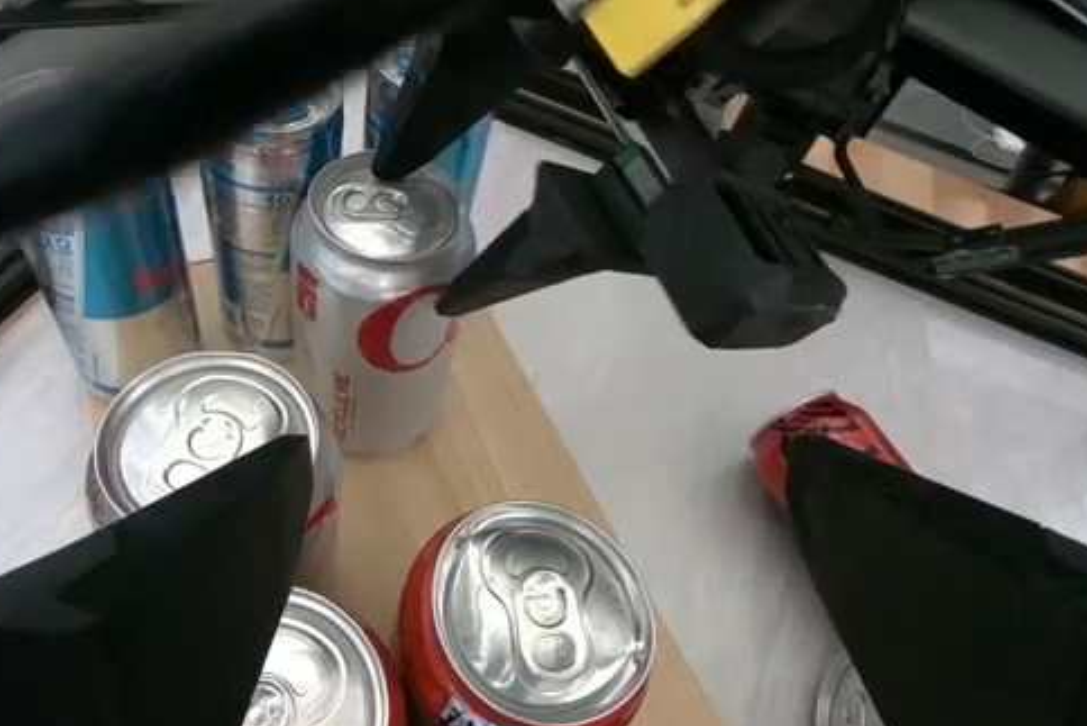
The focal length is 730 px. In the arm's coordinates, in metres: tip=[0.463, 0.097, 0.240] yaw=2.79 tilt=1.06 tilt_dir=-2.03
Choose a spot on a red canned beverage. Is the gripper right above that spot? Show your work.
Red canned beverage: pixel (526, 614)
Spot straight below the gripper: (457, 629)
Gap right in the image: about 0.016 m
Gap up in the image: about 0.004 m
Image right, in the arm's axes = (cos(yaw), sin(yaw)) = (cos(2.79), sin(2.79)) = (-0.939, 0.344)
Image up, in the arm's axes = (-sin(yaw), cos(yaw)) = (-0.344, -0.939)
Move = gap right * image right + gap up * image up = 0.016 * (-0.939, 0.344) + 0.004 * (-0.344, -0.939) = (-0.016, 0.002) m
New position = tip + move = (0.463, 0.097) + (-0.016, 0.002) = (0.447, 0.099) m
Length of the move = sqrt((-0.016)^2 + 0.002^2) = 0.016 m
Lined up (within 0.02 m)? 0.016 < 0.02, so yes
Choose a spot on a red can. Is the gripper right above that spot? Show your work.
Red can: pixel (825, 416)
Spot straight below the gripper: (457, 629)
Gap right in the image: about 0.197 m
Gap up in the image: about 0.145 m
Image right, in the arm's axes = (cos(yaw), sin(yaw)) = (cos(2.79), sin(2.79)) = (-0.939, 0.344)
Image up, in the arm's axes = (-sin(yaw), cos(yaw)) = (-0.344, -0.939)
Move = gap right * image right + gap up * image up = 0.197 * (-0.939, 0.344) + 0.145 * (-0.344, -0.939) = (-0.235, -0.068) m
New position = tip + move = (0.463, 0.097) + (-0.235, -0.068) = (0.228, 0.029) m
Length of the move = sqrt((-0.235)^2 + (-0.068)^2) = 0.245 m
Lined up (within 0.02 m)? 0.245 >= 0.02, so no
